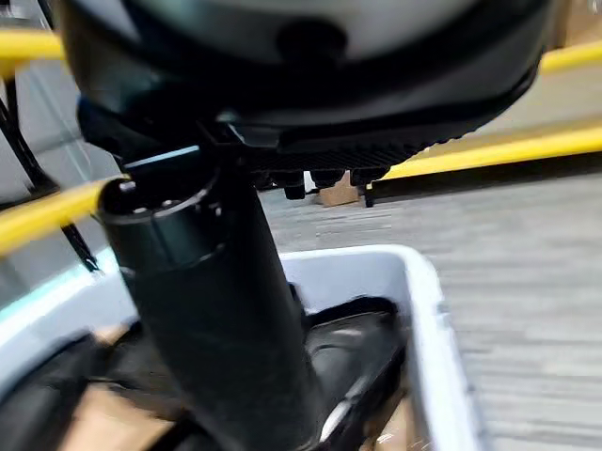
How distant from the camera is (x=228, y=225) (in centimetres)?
6.3

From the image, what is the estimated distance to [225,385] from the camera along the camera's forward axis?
7.6 cm

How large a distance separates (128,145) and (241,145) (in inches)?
1.05

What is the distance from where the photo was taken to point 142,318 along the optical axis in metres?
0.067

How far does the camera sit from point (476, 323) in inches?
28.97

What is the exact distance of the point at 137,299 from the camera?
0.064m

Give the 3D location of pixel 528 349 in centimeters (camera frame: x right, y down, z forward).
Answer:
(51.9, 25.7, 63.9)

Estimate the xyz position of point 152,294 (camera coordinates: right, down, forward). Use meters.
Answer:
(-0.032, 0.013, 0.062)

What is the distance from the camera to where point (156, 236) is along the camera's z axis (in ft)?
0.185

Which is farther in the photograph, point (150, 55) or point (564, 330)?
point (564, 330)

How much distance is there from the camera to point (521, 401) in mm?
549

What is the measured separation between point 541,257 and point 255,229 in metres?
1.117

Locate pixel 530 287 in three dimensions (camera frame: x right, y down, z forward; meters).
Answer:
(0.649, 0.146, 0.791)

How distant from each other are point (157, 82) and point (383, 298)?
28.5 cm

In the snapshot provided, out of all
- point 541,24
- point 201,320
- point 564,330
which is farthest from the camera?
point 564,330

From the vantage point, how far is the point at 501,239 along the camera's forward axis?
101.3 centimetres

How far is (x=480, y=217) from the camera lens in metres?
1.175

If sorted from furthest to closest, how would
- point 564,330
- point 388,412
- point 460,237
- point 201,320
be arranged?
point 460,237 > point 564,330 > point 388,412 > point 201,320

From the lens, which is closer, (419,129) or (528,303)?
(419,129)

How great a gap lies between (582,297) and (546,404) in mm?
358

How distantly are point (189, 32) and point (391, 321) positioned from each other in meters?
0.280

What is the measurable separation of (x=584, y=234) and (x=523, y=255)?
22.5 centimetres

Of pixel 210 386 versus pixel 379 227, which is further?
pixel 379 227
